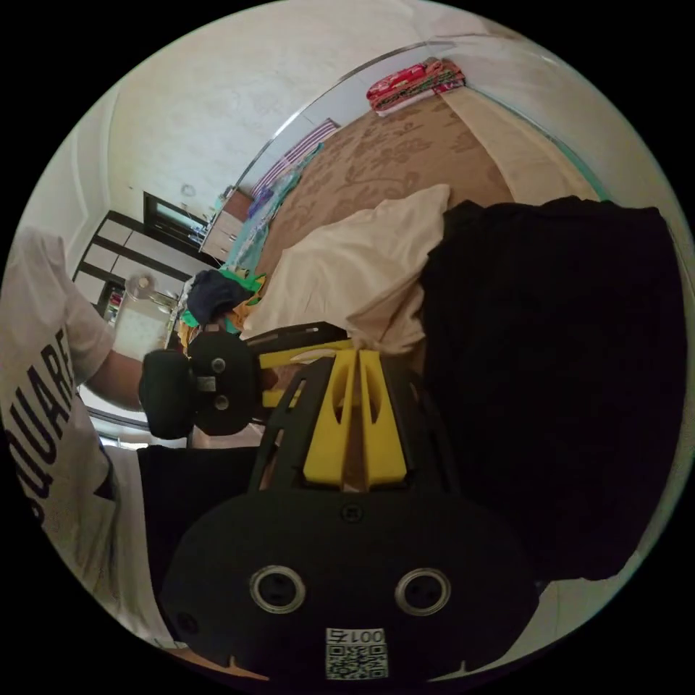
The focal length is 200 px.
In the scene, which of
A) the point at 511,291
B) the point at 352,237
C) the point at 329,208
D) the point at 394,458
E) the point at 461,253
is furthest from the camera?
the point at 329,208

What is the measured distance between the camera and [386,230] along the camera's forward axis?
0.354 metres

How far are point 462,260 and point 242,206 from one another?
9.708ft

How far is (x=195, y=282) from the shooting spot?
2.988 feet

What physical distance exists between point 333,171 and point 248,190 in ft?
7.173

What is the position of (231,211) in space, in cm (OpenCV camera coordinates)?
(-148.8, -180.2, 193.4)

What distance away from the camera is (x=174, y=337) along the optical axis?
3104 millimetres

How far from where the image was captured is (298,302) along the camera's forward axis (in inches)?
20.41

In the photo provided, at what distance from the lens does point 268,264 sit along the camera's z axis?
32.44 inches

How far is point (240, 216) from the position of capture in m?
2.020

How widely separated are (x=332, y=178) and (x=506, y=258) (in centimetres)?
91.4

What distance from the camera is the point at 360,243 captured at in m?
0.402

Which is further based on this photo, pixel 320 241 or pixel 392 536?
pixel 320 241

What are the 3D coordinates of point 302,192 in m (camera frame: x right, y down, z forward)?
(-0.263, -0.905, 0.910)

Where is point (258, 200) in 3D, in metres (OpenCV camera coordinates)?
(-1.029, -1.757, 1.785)

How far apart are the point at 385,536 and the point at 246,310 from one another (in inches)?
32.52

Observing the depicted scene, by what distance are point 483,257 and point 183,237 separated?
4.784m

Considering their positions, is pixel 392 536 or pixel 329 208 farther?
pixel 329 208

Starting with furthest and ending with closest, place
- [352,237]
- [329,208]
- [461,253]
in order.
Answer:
[329,208], [352,237], [461,253]

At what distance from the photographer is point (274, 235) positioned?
0.920 metres

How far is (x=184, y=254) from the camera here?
312.3 centimetres

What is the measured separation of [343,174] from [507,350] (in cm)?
91.1

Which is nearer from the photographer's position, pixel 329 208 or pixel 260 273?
pixel 329 208
